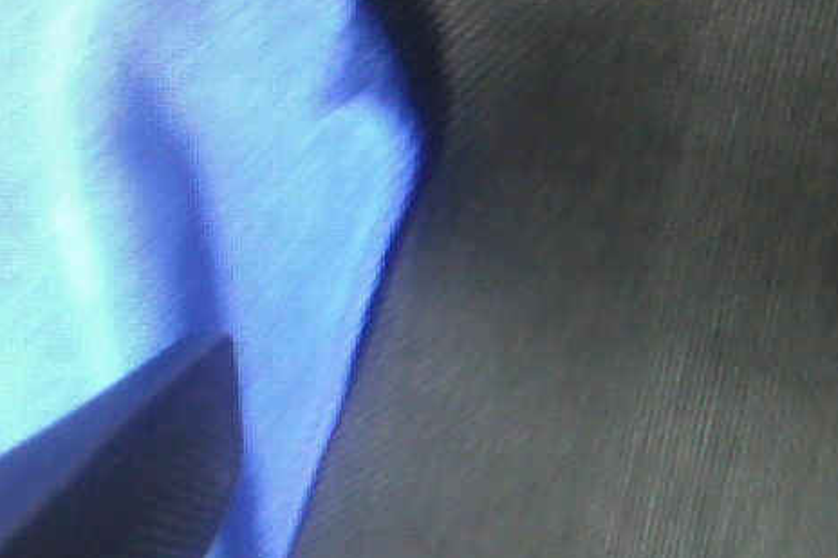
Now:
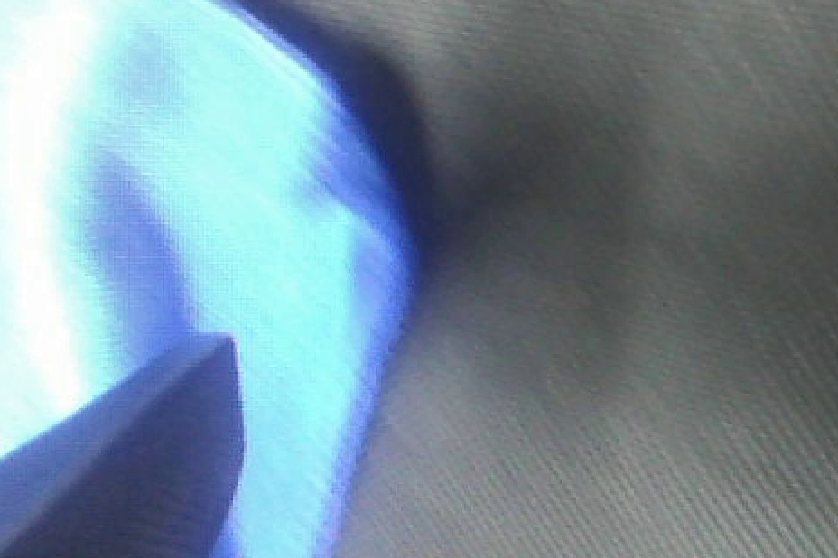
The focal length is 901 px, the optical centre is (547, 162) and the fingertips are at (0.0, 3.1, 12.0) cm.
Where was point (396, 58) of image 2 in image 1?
out of view
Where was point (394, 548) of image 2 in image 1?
[393, 431]
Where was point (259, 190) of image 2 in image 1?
[279, 102]
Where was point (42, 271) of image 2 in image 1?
[69, 183]
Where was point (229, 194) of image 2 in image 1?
[249, 106]
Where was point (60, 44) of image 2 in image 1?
out of view
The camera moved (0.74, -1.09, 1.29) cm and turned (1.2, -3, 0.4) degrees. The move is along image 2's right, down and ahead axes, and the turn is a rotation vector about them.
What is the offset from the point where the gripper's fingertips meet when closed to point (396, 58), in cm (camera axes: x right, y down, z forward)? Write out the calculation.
In image 1: out of view, so can't triangulate
Depth by eye ≈ 12.6 cm
Right of the camera = (x - centre x) * depth / focal length = (396 - 547) * 12.6 / 901 = -2.1 cm
Down from the camera = (y - centre y) * depth / focal length = (58 - 162) * 12.6 / 901 = -1.5 cm
From the fingertips = (right, down, depth) - fingertips = (-2.1, -1.5, 12.6) - (0.0, 3.1, 12.0) = (-2.1, -4.6, 0.6) cm
Between the fingers? no
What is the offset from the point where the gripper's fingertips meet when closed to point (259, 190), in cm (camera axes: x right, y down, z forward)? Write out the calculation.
In image 1: (279, 102)
Lens distortion: small
Corrected for the turn = (279, 102) rotated by (-1.2, 3, -0.4) degrees = (330, 123)
Shift in x = 330 - 259 = 71 px
Pixels from centre = 330 - 547 = -217 px
Depth = (focal length * move right - pixels from centre * move ahead) / shift = (901 * 0.74 - (-217) * 1.29) / 71 = (666.74 - (-279.93)) / 71 = 946.67 / 71 = 13.3 cm
Right of the camera = (x - centre x) * depth / focal length = (259 - 547) * 13.3 / 901 = -4.3 cm
Down from the camera = (y - centre y) * depth / focal length = (190 - 162) * 13.3 / 901 = 0.4 cm
From the fingertips = (right, down, depth) - fingertips = (-4.3, 0.4, 13.3) - (0.0, 3.1, 12.0) = (-4.3, -2.7, 1.3) cm
Between the fingers? no
